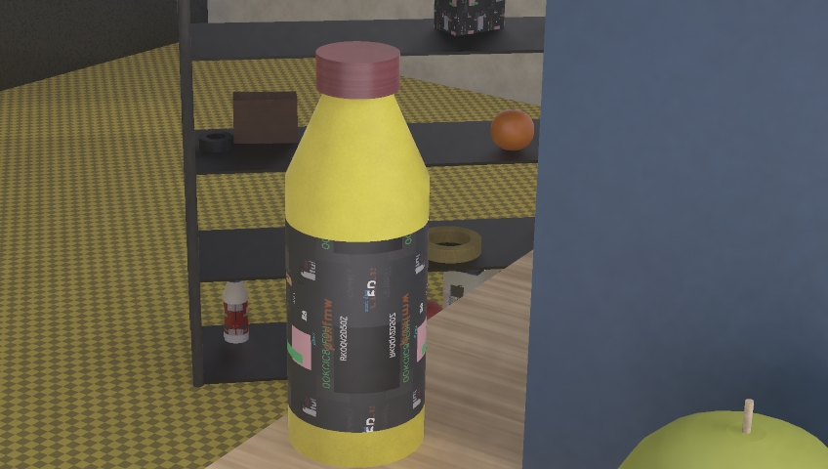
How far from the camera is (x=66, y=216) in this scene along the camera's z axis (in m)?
3.293

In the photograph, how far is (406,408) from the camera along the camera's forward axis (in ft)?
1.863

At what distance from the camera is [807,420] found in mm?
507

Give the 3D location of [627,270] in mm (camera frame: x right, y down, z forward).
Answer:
(73, 12, 520)

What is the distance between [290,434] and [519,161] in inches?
76.94

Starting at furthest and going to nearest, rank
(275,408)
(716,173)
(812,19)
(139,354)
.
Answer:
(139,354)
(275,408)
(716,173)
(812,19)

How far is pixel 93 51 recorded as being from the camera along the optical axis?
441.2 centimetres

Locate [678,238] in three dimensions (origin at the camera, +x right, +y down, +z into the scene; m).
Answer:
(0.089, 0.001, 0.507)

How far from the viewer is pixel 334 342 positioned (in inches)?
21.63

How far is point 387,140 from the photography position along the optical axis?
532 millimetres

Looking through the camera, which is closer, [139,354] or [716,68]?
[716,68]

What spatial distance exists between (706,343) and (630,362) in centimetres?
3.0

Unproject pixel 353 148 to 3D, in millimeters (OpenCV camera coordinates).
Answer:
(-21, -30, 529)

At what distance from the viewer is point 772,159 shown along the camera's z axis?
0.483m

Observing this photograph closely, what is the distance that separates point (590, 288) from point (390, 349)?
0.078m

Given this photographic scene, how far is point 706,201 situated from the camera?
1.634 feet

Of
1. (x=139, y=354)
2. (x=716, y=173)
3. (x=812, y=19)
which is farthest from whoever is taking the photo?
(x=139, y=354)

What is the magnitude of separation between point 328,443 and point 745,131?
7.68 inches

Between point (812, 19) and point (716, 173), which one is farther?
point (716, 173)

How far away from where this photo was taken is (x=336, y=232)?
53.3cm

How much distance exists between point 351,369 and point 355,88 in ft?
0.341

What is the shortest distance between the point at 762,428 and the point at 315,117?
19.3 centimetres

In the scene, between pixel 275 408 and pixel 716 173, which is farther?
pixel 275 408
